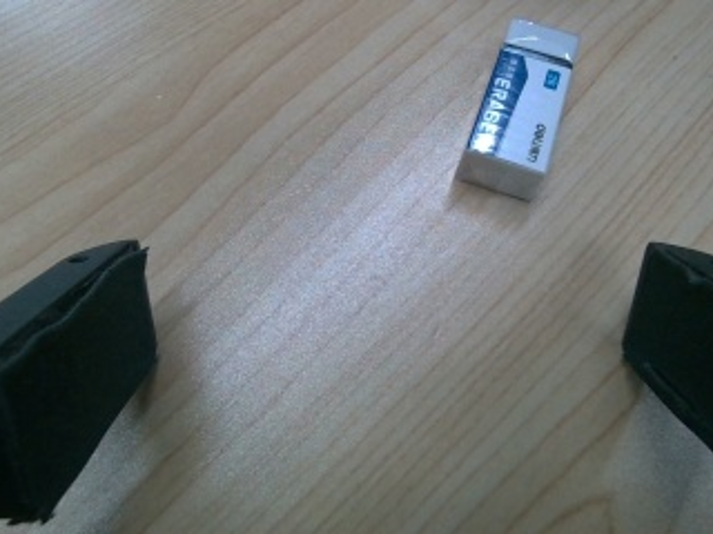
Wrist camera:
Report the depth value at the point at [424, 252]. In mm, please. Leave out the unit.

104

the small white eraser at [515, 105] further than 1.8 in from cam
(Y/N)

Y

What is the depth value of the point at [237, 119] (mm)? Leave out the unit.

117

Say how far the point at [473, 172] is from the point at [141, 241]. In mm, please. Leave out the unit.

74

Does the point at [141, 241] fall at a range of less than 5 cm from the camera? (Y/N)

N

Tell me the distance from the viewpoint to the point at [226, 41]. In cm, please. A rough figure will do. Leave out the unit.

13

